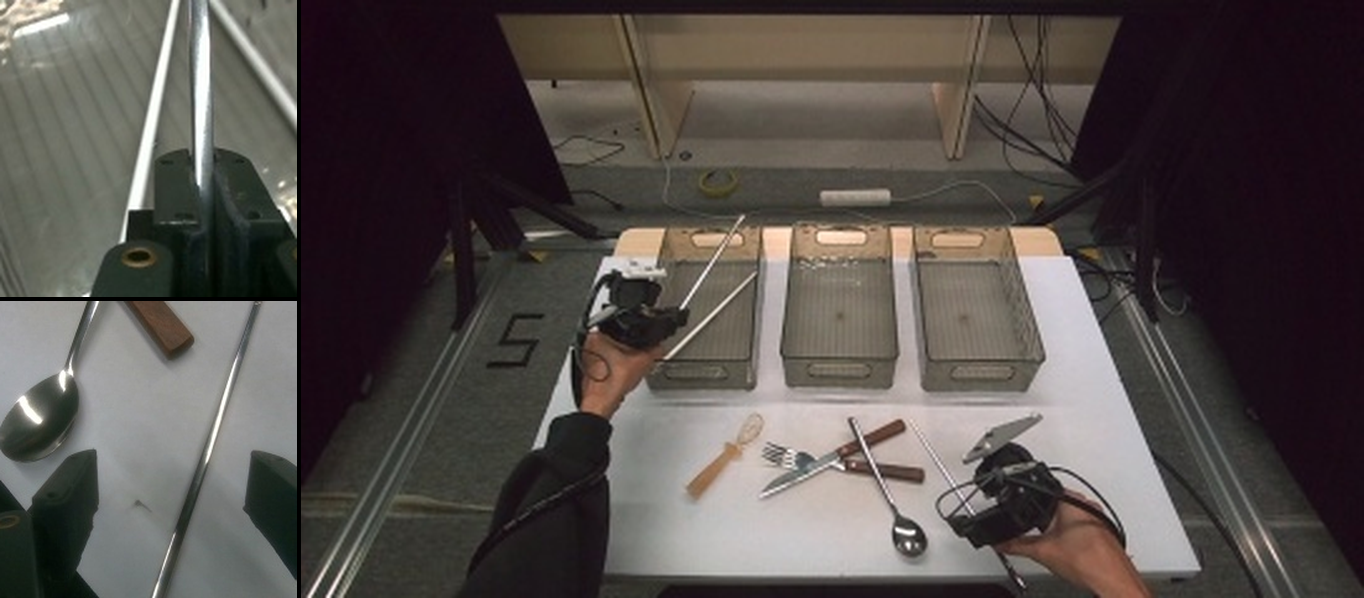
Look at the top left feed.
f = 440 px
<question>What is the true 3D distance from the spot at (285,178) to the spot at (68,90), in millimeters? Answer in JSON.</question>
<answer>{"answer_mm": 116}</answer>
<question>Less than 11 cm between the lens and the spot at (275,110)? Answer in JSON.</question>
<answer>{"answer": false}</answer>
